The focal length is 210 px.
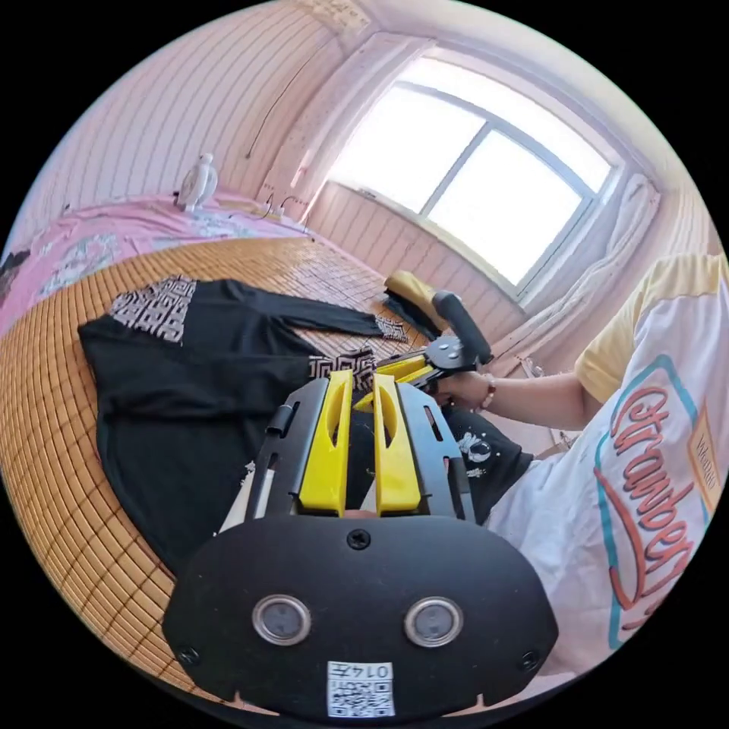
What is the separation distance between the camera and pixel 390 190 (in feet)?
4.426

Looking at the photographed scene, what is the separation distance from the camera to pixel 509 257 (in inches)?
52.22

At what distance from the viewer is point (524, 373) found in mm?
1200

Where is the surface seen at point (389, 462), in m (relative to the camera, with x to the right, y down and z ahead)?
(0.008, 0.032, 0.073)

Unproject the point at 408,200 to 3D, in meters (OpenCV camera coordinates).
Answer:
(0.322, -1.365, 1.362)

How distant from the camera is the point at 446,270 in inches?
55.25

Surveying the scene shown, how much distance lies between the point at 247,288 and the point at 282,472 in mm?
525

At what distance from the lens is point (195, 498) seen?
0.168 meters

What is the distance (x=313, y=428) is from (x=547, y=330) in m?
1.713

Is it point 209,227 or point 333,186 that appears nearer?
point 209,227

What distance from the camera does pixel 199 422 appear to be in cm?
22.7

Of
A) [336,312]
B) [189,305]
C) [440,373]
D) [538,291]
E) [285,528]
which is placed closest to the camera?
[285,528]

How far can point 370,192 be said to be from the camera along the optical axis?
1.323m

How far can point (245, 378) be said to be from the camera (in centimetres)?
30.8

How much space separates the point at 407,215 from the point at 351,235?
0.465 metres

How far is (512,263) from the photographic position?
1.342m

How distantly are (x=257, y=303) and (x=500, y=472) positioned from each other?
584mm

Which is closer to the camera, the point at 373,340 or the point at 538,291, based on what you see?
the point at 373,340

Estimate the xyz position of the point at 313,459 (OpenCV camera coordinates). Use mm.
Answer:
(-20, 31, 72)

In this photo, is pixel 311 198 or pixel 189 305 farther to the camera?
pixel 311 198

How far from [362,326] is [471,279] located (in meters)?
1.215

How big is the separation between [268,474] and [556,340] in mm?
1872

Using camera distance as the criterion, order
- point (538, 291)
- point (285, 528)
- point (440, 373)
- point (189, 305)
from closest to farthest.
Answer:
1. point (285, 528)
2. point (440, 373)
3. point (189, 305)
4. point (538, 291)
